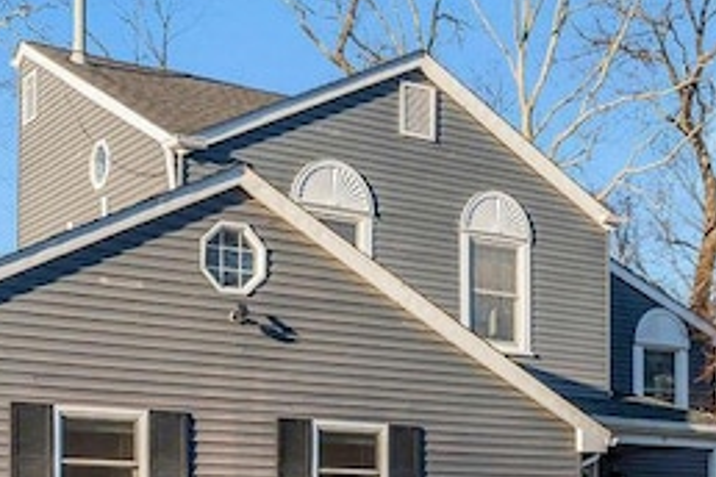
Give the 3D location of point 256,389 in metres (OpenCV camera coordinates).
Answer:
(-1.00, 1.50, 13.95)

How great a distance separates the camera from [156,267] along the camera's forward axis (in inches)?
532

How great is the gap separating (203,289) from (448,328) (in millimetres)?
2935

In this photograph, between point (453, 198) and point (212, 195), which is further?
point (453, 198)

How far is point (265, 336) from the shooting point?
1408 cm

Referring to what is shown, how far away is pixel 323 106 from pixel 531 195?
3553 millimetres

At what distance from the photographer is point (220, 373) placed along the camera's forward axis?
45.1ft

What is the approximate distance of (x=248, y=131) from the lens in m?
17.5

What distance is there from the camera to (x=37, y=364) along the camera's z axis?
41.8ft

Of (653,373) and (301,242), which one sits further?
(653,373)

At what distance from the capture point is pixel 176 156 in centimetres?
1680

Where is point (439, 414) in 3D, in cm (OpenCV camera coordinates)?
(87, 189, 1517)

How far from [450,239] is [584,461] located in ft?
12.0

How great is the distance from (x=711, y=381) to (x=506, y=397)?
7.50 metres

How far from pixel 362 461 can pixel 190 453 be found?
6.87ft

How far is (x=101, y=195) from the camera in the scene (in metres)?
18.1

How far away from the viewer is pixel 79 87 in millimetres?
18761

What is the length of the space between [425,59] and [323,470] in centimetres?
697

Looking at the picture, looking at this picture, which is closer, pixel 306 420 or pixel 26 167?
pixel 306 420

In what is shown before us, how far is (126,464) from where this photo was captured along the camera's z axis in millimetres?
13203

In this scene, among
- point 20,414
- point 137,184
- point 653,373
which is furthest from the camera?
point 653,373

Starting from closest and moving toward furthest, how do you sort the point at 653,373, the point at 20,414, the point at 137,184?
the point at 20,414
the point at 137,184
the point at 653,373

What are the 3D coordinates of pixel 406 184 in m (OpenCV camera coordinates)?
(0.63, -0.70, 18.83)
